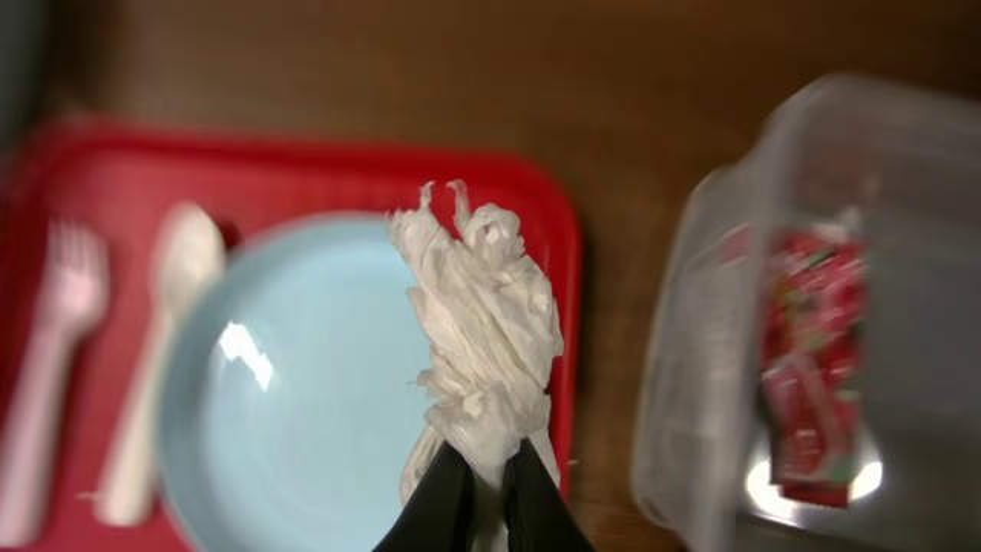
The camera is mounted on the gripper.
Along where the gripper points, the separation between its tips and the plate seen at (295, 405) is 13 centimetres.
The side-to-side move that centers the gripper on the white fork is 21 centimetres to the left.
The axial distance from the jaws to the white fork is 15 centimetres.
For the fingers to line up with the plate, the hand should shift 10 centimetres to the left.
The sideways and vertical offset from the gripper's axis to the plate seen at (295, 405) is 10 centimetres to the left and 9 centimetres down.
